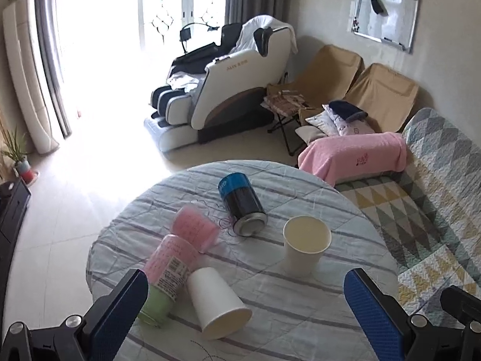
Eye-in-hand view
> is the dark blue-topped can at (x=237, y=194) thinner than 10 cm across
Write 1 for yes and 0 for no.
1
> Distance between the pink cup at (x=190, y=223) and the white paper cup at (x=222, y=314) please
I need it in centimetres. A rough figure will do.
17 cm
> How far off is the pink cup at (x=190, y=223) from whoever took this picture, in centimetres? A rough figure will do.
39 cm
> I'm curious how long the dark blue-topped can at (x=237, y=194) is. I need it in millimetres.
124 mm
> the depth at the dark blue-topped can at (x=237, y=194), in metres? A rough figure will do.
0.44 m
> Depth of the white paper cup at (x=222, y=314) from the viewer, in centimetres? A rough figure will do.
27 cm
